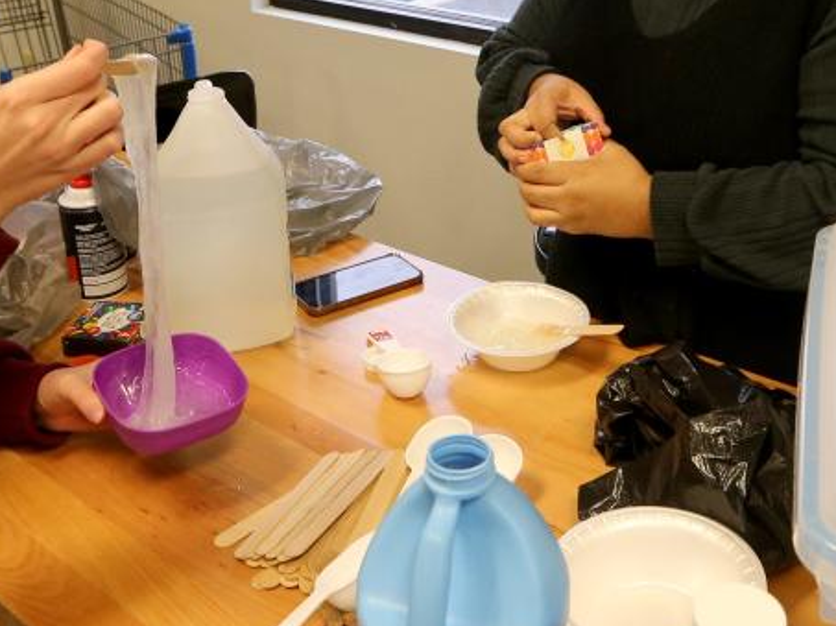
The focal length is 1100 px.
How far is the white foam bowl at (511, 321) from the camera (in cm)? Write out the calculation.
Endpoints: (450, 319), (590, 320)
Real size ≈ 16.0 cm
Apparent size = √((590 - 450)² + (320 - 319)²) = 140 px
Distance = focal length · real size / apparent size = 1100 · 16.0 / 140 = 125.7 cm
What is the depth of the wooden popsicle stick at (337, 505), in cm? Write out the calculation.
Endpoints: (375, 449), (278, 561)
Real size ≈ 12.7 cm
Apparent size = √((375 - 278)² + (561 - 449)²) = 148 px
Distance = focal length · real size / apparent size = 1100 · 12.7 / 148 = 94.4 cm
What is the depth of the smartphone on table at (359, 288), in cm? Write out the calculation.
Endpoints: (298, 303), (416, 265)
Real size ≈ 15.7 cm
Apparent size = √((416 - 298)² + (303 - 265)²) = 124 px
Distance = focal length · real size / apparent size = 1100 · 15.7 / 124 = 139.3 cm
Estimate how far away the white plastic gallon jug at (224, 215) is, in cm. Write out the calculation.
Endpoints: (211, 84), (231, 352)
Real size ≈ 30.3 cm
Apparent size = √((231 - 211)² + (352 - 84)²) = 269 px
Distance = focal length · real size / apparent size = 1100 · 30.3 / 269 = 123.9 cm
